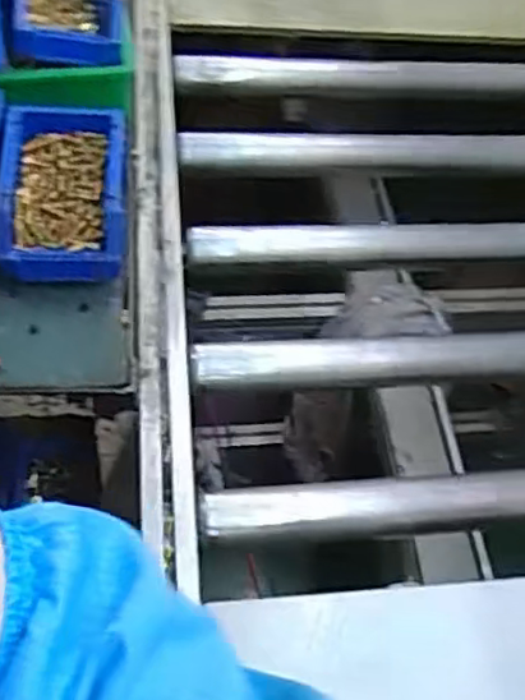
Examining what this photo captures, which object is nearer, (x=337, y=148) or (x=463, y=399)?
(x=337, y=148)

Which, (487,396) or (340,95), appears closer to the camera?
(340,95)

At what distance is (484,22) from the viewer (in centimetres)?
108.1

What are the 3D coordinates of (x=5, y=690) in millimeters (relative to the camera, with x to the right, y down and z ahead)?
(-82, 109, 259)

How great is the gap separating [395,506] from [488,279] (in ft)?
1.934

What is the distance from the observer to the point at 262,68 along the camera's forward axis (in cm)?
101.0

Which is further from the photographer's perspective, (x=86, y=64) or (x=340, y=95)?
(x=340, y=95)

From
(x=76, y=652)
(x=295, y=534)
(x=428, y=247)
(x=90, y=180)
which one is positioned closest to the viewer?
(x=76, y=652)

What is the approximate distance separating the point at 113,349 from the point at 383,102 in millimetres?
557

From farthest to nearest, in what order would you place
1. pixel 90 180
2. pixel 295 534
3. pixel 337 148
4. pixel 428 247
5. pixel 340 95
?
1. pixel 340 95
2. pixel 337 148
3. pixel 428 247
4. pixel 90 180
5. pixel 295 534

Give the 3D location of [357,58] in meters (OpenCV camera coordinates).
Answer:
(0.125, -0.383, 1.050)

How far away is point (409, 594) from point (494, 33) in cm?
81.4

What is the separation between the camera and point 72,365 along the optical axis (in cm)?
65.3

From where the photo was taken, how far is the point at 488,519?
66.0 cm

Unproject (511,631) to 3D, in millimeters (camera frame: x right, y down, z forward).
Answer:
(182, 206, 575)

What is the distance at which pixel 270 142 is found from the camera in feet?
3.029

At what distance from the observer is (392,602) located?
0.579 m

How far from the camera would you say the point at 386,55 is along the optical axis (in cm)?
105.9

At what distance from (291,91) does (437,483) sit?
58.5 cm

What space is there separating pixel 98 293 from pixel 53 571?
0.445 meters

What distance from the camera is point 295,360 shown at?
0.727 m

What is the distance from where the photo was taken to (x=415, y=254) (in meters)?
0.860

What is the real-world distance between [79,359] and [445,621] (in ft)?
1.149
